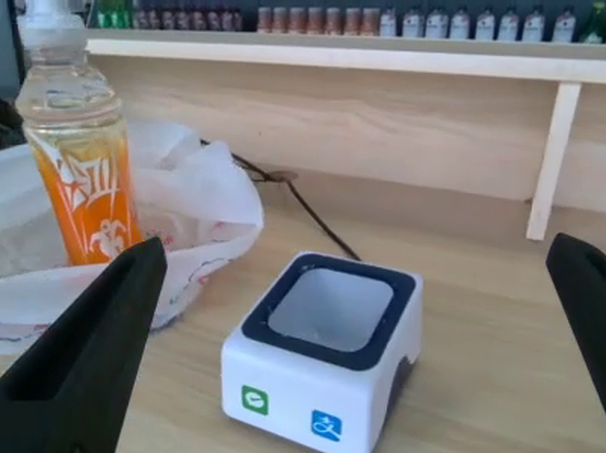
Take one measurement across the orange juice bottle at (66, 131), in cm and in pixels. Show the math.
Actual size ≈ 6.6 cm
Edges: (30, 144), (121, 112)
Apparent size = sqrt((121 - 30)^2 + (144 - 112)^2) = 96 px
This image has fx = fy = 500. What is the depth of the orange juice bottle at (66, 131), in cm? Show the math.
Distance from the camera = focal length * actual size / apparent size = 500 * 6.6 / 96 = 34.4 cm
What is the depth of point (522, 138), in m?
0.578
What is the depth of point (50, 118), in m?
0.335
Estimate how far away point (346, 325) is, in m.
0.298
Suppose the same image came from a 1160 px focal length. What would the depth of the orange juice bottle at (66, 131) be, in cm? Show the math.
Distance from the camera = focal length * actual size / apparent size = 1160 * 6.6 / 96 = 79.8 cm
